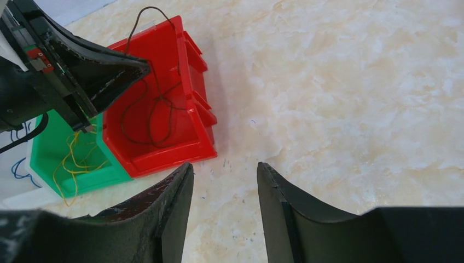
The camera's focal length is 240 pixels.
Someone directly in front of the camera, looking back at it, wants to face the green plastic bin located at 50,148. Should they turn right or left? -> right
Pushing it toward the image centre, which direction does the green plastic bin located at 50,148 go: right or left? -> right
